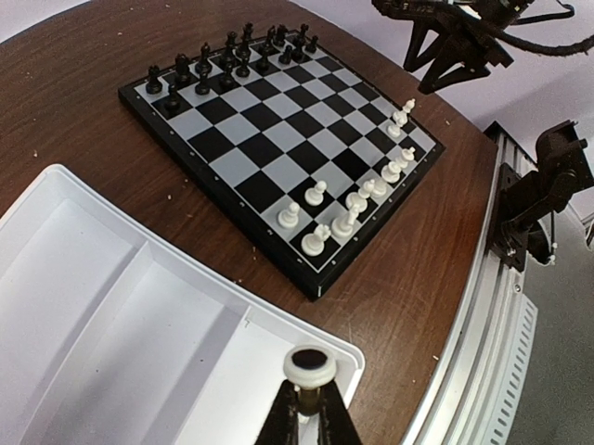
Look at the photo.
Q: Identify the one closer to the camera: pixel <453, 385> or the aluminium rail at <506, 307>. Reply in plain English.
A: Pixel <453, 385>, I think.
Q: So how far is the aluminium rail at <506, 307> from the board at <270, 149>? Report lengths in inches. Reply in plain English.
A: About 12.2 inches, straight-line.
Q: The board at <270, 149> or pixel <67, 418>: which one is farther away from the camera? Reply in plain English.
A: The board at <270, 149> lies farther out.
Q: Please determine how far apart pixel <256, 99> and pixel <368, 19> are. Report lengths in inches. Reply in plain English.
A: That's roughly 13.5 inches.
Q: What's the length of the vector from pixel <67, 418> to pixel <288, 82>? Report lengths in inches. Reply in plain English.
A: Just about 14.9 inches.
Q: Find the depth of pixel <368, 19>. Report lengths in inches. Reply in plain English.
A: Pixel <368, 19> sits about 18.6 inches away.
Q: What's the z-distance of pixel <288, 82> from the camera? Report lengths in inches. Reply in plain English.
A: Roughly 13.1 inches from the viewpoint.
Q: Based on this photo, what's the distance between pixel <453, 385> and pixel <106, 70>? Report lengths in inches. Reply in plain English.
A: My estimate is 19.6 inches.
